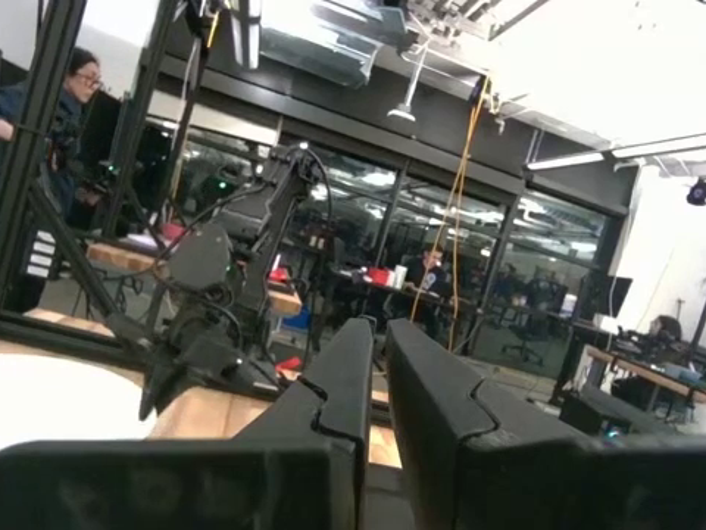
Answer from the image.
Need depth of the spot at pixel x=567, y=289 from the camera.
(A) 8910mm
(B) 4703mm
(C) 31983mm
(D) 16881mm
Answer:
B
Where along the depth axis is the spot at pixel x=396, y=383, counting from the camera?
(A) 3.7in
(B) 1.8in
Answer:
A
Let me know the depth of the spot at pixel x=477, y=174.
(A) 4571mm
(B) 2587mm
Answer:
A
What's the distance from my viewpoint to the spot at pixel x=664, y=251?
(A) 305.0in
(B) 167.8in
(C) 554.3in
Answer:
B
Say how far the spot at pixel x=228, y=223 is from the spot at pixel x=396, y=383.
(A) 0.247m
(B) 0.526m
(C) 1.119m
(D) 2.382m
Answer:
B
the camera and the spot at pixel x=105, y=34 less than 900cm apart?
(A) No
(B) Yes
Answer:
B
